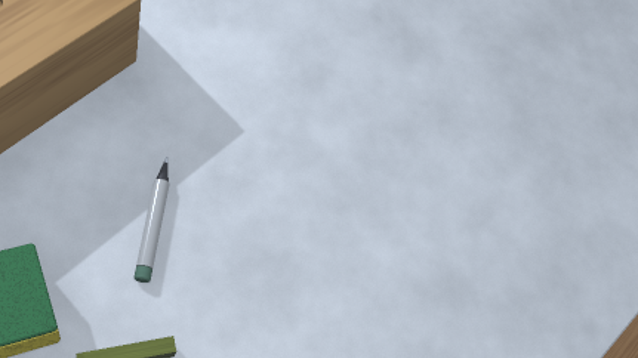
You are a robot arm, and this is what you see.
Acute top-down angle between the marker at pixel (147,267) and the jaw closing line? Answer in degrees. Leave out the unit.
83

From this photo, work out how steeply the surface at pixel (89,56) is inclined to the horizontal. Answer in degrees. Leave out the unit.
90

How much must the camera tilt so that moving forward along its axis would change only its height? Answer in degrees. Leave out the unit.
29

